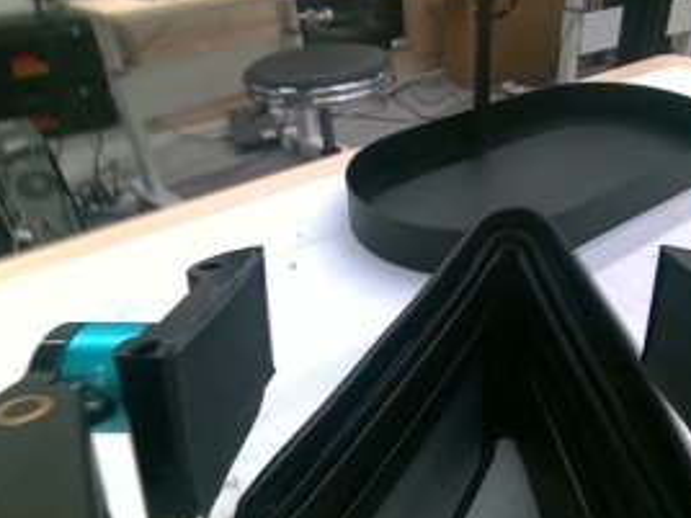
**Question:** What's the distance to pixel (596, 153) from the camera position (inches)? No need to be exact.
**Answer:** 16 in.

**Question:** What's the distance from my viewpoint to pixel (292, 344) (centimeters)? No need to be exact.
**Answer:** 27 cm.

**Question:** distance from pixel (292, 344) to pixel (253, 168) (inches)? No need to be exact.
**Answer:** 72 in.

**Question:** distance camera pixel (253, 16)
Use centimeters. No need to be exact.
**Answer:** 186 cm.

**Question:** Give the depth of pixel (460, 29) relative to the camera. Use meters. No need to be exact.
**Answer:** 2.52 m.

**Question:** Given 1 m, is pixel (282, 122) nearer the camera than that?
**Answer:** No.

